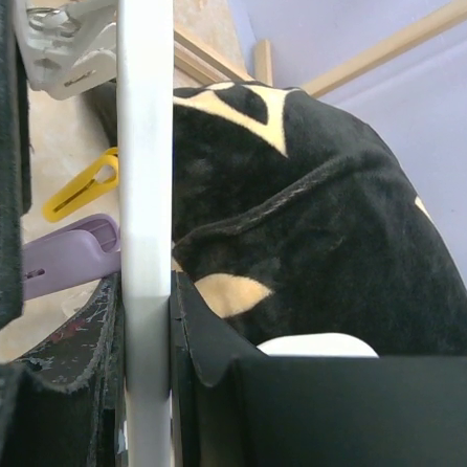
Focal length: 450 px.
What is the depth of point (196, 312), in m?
0.10
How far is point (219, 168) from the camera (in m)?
0.33
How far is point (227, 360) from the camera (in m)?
0.08
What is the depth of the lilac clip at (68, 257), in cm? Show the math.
Real size ≈ 1.6 cm
Edge pixels: (60, 228), (77, 284)
Size in pixels = √((77 - 60)² + (284 - 228)²) = 59 px
Distance from the camera = focal length · real size / size in pixels = 450 · 1.6 / 59 = 12.2 cm
